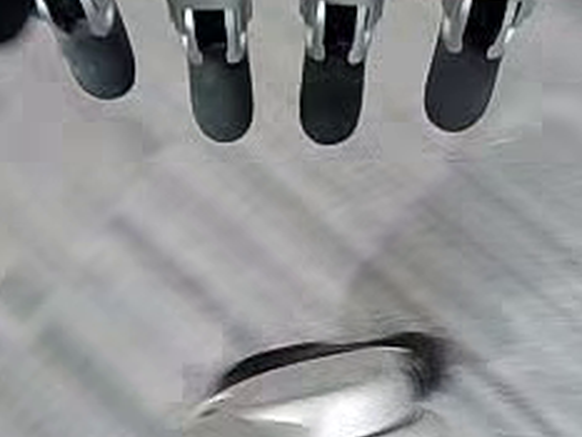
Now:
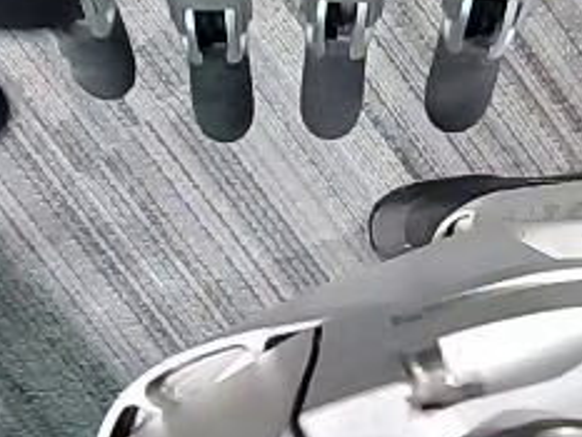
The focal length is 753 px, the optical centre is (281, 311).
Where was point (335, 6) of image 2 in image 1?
on the gripper
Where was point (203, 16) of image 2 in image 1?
on the gripper
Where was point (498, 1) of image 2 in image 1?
on the gripper
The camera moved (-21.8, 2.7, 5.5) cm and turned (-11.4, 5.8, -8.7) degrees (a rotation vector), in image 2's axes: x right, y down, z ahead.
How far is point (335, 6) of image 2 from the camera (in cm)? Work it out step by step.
In image 1: it moves with the camera, so can't triangulate
Depth by eye ~ 14.6 cm
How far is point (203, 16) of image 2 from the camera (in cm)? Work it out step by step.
In image 1: it moves with the camera, so can't triangulate
Depth by eye ~ 15.0 cm
